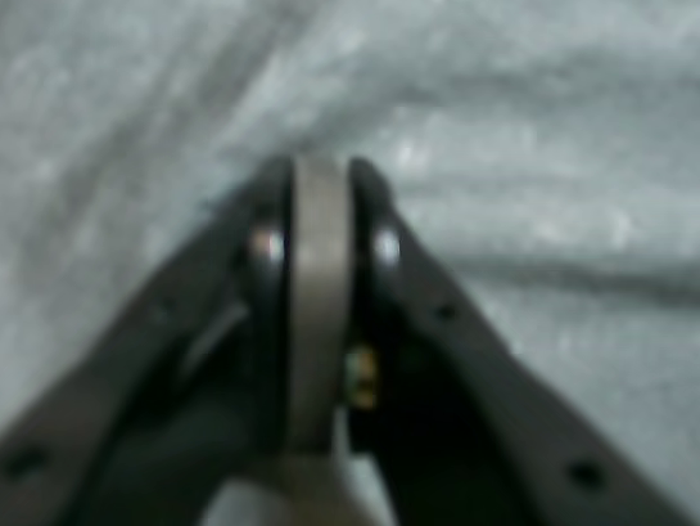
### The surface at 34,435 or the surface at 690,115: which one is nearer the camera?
surface at 34,435

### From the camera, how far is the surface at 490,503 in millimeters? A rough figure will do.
72

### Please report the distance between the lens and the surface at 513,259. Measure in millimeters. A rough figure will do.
143

